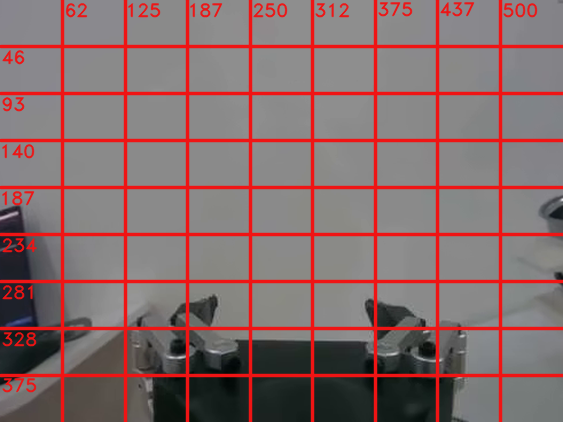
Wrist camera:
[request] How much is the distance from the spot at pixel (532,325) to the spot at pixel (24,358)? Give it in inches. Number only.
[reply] 29.5
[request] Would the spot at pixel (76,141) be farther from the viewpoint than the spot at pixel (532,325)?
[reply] yes
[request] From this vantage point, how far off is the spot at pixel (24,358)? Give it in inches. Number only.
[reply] 18.7
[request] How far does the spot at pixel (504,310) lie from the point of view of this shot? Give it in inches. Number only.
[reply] 26.5
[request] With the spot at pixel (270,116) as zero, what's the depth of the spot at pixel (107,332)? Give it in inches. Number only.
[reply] -4.1
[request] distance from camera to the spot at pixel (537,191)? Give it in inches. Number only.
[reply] 25.8
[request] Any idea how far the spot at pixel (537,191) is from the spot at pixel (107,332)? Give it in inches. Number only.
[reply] 29.8
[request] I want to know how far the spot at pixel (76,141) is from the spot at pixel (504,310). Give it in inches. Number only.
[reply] 34.1
